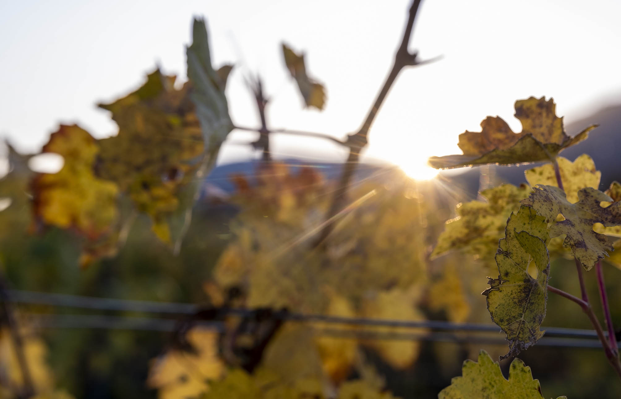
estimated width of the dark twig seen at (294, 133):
0.3 centimeters
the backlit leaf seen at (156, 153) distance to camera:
42.9 centimeters
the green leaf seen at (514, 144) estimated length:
9.0 centimeters
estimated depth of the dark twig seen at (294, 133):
41.0 centimeters
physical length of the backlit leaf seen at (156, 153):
12.4 centimeters
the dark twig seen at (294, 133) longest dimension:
7.8 centimeters
